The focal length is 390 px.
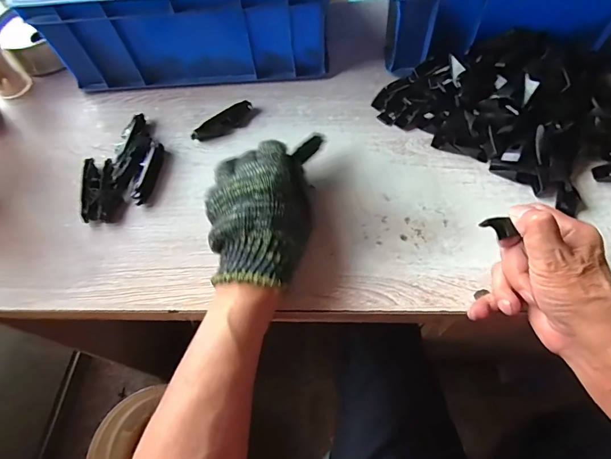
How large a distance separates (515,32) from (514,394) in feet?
2.692

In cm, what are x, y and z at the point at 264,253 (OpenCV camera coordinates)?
(-3.5, 2.1, 33.9)

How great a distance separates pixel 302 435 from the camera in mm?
1036

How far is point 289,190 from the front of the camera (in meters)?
0.360

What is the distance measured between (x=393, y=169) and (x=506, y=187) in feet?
0.389

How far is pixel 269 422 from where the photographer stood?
1049 millimetres

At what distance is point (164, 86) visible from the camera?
515 millimetres

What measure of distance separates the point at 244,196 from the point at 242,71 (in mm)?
231

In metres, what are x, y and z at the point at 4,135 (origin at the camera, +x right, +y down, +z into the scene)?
(-0.384, -0.119, 0.501)

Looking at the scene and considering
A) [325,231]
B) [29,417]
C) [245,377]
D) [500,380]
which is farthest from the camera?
[29,417]

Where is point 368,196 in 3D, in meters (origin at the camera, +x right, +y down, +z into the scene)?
(0.069, -0.036, 0.425)

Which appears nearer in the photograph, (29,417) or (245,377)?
(245,377)

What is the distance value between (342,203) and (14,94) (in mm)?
467

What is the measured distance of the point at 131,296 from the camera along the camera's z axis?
0.387 metres

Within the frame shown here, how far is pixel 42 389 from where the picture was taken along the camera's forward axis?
1202mm

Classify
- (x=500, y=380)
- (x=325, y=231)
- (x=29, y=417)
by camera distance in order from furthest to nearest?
(x=29, y=417) → (x=500, y=380) → (x=325, y=231)

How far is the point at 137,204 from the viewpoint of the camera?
43.1 centimetres

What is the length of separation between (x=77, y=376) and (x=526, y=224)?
44.09 inches

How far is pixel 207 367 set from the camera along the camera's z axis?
0.305 m

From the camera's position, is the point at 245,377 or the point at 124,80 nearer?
the point at 245,377

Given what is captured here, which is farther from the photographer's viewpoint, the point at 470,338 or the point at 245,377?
the point at 470,338

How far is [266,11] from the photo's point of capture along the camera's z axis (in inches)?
16.61

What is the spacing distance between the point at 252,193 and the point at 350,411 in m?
0.378
